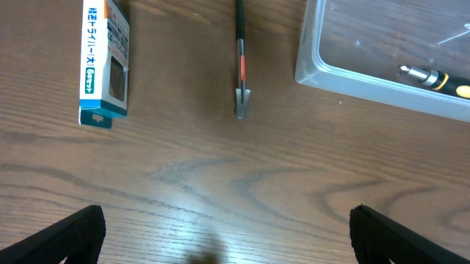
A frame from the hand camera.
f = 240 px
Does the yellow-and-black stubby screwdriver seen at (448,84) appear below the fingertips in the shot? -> no
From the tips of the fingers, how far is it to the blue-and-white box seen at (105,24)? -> approximately 0.253 m
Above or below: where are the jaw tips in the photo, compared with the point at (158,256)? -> above
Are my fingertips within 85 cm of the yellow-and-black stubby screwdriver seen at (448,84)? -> yes
